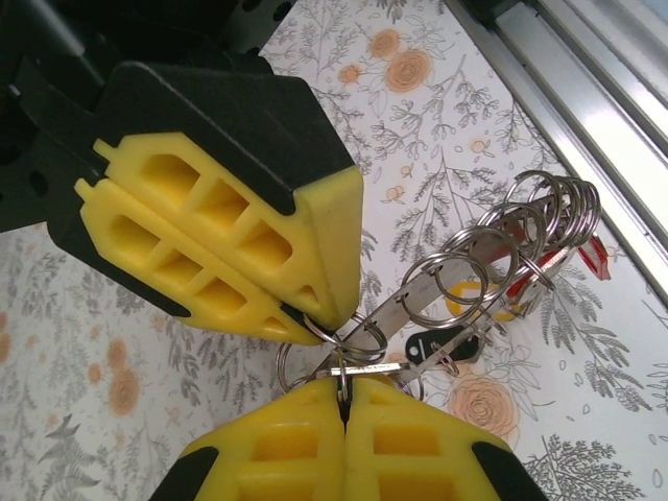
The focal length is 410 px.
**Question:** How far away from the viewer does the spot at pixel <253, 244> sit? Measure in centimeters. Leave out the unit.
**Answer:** 9.1

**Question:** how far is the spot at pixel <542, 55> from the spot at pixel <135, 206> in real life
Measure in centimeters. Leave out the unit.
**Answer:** 30.1

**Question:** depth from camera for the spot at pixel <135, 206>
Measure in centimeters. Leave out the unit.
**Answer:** 8.4

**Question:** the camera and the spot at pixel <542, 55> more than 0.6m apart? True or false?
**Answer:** False.

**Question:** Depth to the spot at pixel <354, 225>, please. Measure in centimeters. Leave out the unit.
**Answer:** 10.2

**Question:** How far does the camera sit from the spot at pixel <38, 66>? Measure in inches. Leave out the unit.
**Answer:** 2.8

